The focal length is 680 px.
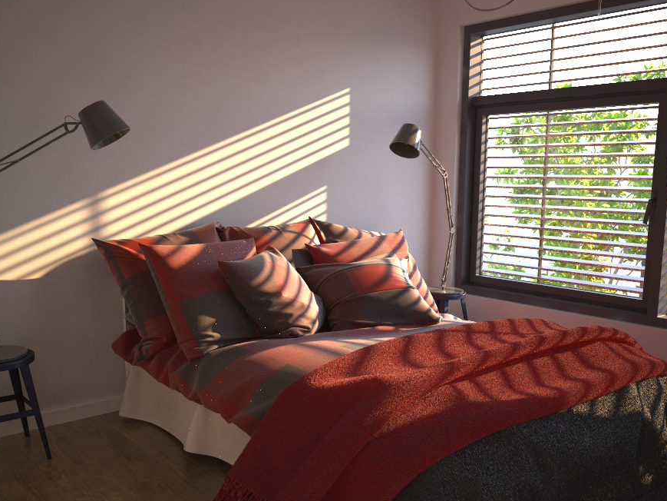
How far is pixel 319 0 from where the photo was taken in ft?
14.4

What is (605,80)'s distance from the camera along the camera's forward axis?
4356mm

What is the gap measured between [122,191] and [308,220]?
1162 millimetres

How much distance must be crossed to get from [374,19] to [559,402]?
10.2 feet

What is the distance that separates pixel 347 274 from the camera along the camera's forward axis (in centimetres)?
366

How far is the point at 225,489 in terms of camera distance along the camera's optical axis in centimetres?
231

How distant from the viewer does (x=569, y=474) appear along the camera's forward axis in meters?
2.33

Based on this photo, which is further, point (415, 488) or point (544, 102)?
point (544, 102)

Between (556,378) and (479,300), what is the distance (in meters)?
2.30

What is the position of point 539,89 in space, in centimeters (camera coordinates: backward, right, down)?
(-471, 140, -109)

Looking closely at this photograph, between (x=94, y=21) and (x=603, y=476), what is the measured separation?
3.12m

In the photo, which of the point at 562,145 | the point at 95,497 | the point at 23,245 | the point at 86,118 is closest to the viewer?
the point at 95,497

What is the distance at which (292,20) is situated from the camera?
14.0 ft

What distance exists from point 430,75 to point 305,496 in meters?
3.79

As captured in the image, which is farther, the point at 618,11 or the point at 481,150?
the point at 481,150

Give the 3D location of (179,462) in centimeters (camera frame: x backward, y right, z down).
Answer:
(-304, -70, 97)

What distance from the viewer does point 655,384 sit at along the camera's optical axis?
2929 mm

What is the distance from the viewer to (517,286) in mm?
4880

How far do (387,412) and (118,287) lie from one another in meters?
2.03

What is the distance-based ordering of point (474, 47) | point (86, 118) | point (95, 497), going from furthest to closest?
point (474, 47)
point (86, 118)
point (95, 497)

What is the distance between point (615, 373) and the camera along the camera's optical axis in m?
2.78

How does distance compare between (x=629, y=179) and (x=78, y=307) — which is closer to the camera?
(x=78, y=307)

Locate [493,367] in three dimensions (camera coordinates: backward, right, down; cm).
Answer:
(-266, 63, 46)
